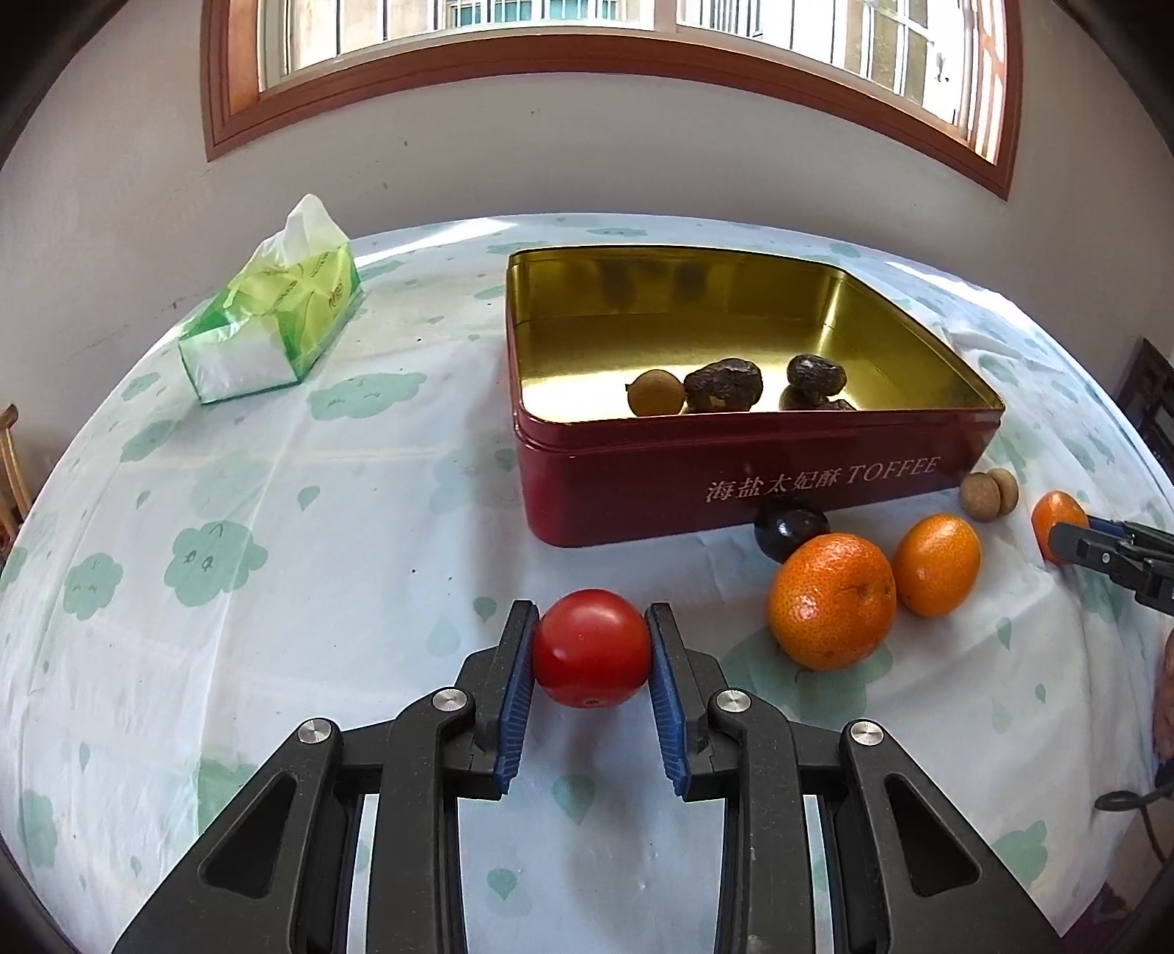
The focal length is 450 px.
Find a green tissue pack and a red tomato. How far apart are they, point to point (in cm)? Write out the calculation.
Green tissue pack: pixel (263, 332), depth ≈ 20.2 cm
Red tomato: pixel (593, 647), depth ≈ 10.0 cm
Difference in the image plane ≈ 23.3 cm
Depth difference = 20.2 - 10.0 = 10.2 cm
Total distance = sqrt(difference in the image plane^2 + depth difference^2) = sqrt(23.3^2 + 10.2^2) = 25.4 cm
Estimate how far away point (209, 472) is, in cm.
17.8
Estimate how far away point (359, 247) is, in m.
0.43
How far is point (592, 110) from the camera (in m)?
0.47
